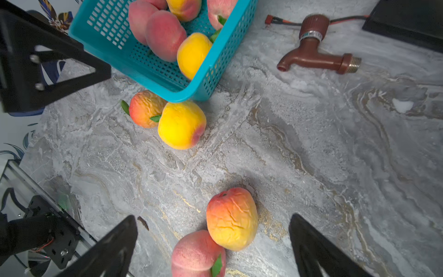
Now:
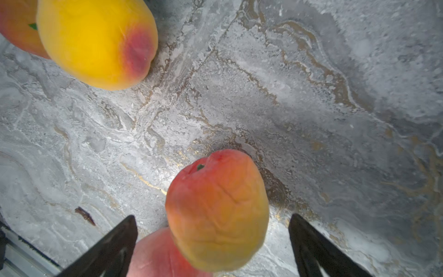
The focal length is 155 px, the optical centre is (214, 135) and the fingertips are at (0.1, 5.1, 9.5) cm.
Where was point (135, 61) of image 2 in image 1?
[195, 139]
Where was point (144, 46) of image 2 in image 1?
[200, 132]
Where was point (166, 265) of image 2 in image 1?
[204, 244]
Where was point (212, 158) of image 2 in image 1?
[231, 191]
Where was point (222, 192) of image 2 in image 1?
[236, 207]
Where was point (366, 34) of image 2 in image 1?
[308, 137]
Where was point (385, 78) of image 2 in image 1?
[318, 159]
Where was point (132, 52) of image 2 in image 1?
[195, 135]
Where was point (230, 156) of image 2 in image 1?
[240, 191]
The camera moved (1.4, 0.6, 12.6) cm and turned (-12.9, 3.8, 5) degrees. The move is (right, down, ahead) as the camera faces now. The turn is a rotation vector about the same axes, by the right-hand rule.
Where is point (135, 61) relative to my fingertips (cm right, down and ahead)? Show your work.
In image 1: (195, 139)
Lens distortion: small
Without the rotation = (195, 139) rotated by (12.9, -3.8, -5) degrees = (183, 106)
Parallax in x = 183 - 135 = 48 px
Pixels from centre = 183 - 214 = -31 px
Depth = (focal length · move right - pixels from centre · move ahead) / parallax = (155 · 1.4 - (-31) · 12.6) / 48 = (217 - (-390.6)) / 48 = 607.6 / 48 = 12.7 cm
Right of the camera ≈ -6.5 cm
Down from the camera ≈ -5.6 cm
Offset = (right, down, depth) - fingertips = (-6.5, -5.6, 12.7) - (0.1, 5.1, 9.5) = (-6.6, -10.7, 3.2) cm
Between the fingers? no
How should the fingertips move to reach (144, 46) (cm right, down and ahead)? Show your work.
In image 1: (200, 132)
Lens distortion: small, but non-square pixels can throw off triangulation
Depth ≈ 12.4 cm
Right of the camera ≈ -5.6 cm
Down from the camera ≈ -6.7 cm
Offset = (right, down, depth) - fingertips = (-5.6, -6.7, 12.4) - (0.1, 5.1, 9.5) = (-5.7, -11.8, 2.9) cm
Between the fingers? no
